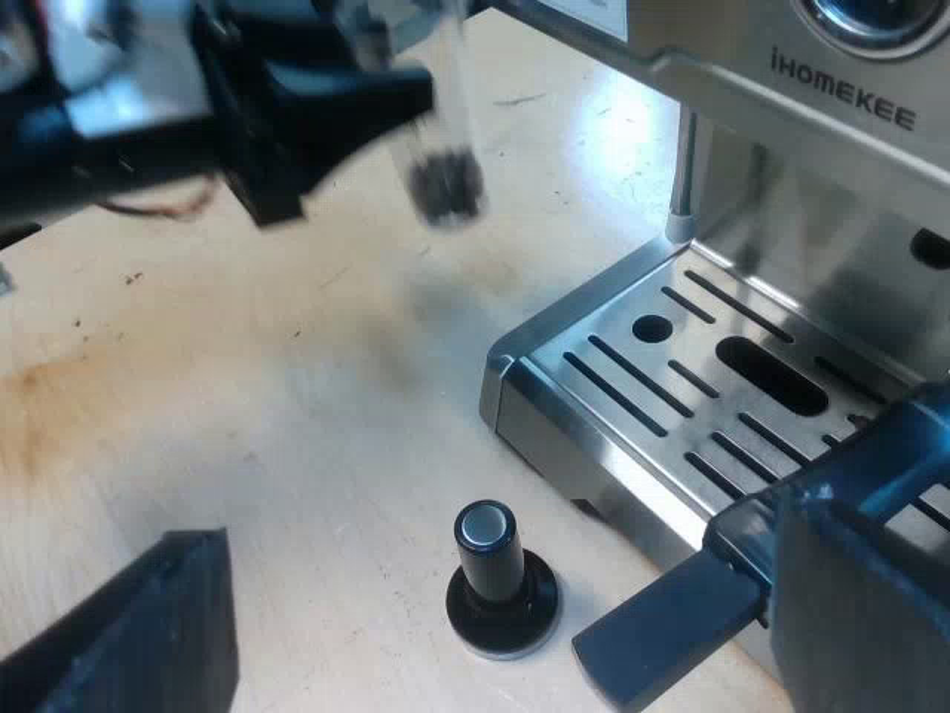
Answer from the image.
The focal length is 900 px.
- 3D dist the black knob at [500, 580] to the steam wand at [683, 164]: 0.199 meters
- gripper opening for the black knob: 0.046 meters
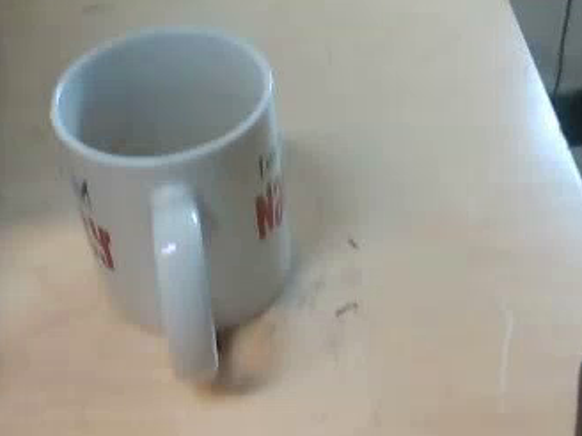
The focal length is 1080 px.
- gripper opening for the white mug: 0.075 meters
